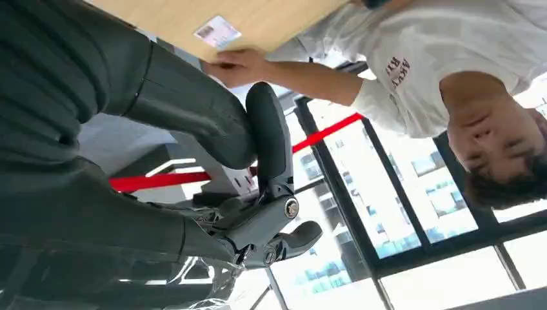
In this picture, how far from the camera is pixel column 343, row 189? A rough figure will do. ~334 cm.
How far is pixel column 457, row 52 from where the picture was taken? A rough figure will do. ~62 cm.
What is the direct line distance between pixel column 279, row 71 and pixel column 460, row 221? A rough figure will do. ~303 cm.
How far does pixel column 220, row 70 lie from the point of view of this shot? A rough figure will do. ~57 cm.
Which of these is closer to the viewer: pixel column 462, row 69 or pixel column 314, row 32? Pixel column 462, row 69.
